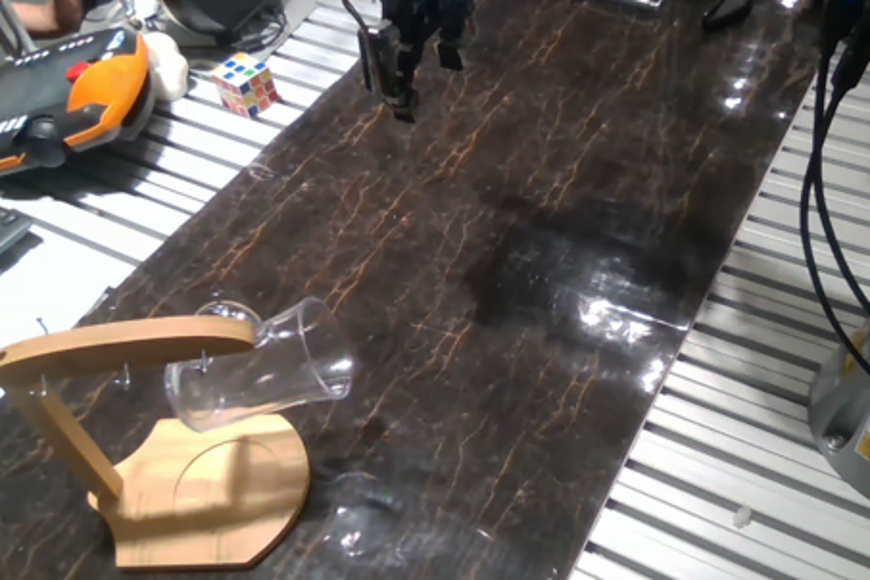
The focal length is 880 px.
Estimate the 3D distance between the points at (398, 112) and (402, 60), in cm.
4.9
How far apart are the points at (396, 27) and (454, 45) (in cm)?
10.8
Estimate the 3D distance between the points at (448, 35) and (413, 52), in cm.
8.7
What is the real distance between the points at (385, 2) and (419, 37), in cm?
4.2
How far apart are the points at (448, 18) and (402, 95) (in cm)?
8.1
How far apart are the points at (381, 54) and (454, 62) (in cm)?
13.8
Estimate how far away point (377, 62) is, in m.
0.731
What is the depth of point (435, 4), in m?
0.764
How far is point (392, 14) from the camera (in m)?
0.731
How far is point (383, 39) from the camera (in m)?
0.714
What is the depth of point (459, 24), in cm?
81.7
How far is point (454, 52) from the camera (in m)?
0.842
